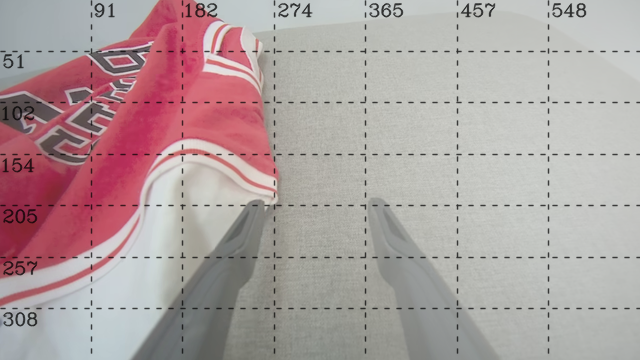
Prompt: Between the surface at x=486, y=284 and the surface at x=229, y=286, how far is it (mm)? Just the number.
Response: 107

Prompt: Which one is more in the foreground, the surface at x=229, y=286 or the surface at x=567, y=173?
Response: surface at x=229, y=286

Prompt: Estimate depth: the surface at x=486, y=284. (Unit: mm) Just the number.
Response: 108

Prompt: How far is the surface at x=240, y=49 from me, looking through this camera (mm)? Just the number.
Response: 215

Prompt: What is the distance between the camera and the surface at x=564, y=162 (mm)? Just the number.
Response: 145

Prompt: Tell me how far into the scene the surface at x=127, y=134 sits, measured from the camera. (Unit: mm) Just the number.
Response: 163

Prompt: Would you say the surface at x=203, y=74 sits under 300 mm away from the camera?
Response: Yes

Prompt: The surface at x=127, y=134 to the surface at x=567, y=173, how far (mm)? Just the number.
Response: 261

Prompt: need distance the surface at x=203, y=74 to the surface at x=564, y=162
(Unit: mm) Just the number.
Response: 238

